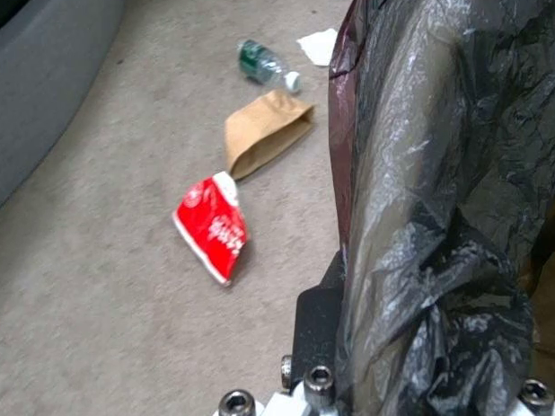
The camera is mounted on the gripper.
[request] Length of the brown paper bag at 263,130, in inches?
[reply] 6.9
[request] Does the small bottle at 263,63 or the red wrapper at 212,224 sit farther from the camera?
[reply] small bottle
[request] How far away from the viewer does the brown paper bag at 263,130 sit, in inches?
[reply] 30.1
